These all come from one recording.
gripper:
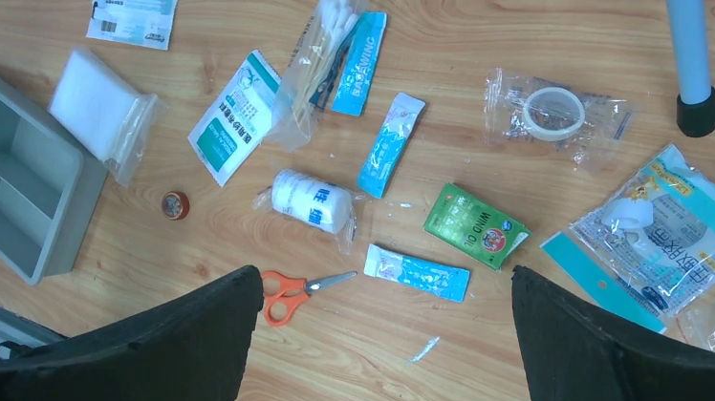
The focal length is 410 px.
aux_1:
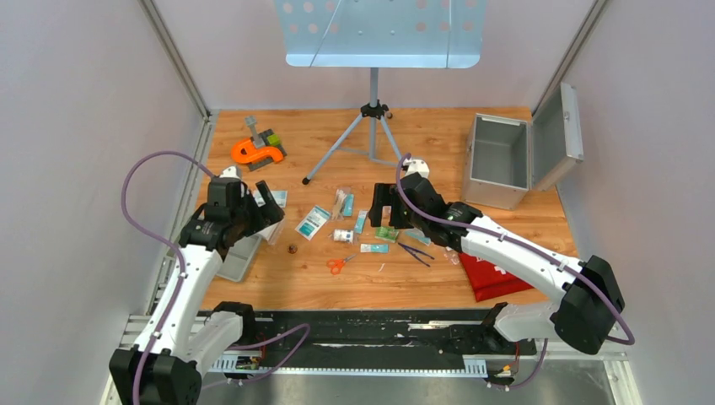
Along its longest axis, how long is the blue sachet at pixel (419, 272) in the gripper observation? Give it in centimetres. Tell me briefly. I'd guess 7.6 centimetres.
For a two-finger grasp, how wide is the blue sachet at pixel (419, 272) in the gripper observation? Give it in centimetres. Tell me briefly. Close to 2.2 centimetres.
